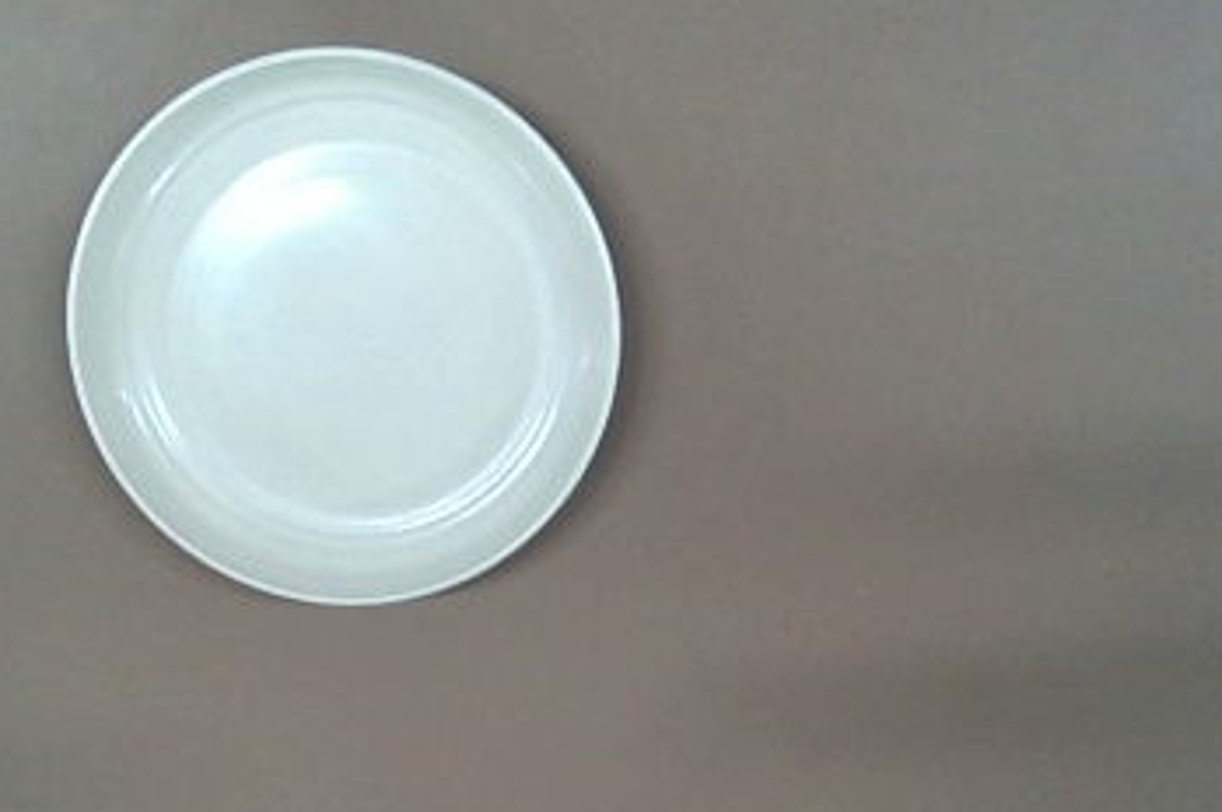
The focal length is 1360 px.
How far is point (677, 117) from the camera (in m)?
0.48
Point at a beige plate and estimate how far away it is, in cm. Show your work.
Pixel: (124, 435)
Endpoints: (68, 329), (621, 329)
Apparent size = 621 - 68 = 553 px
True size ≈ 20.0 cm
Distance = focal length * true size / apparent size = 1360 * 20.0 / 553 = 49.2 cm
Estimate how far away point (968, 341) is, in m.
0.50
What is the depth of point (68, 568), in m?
0.54
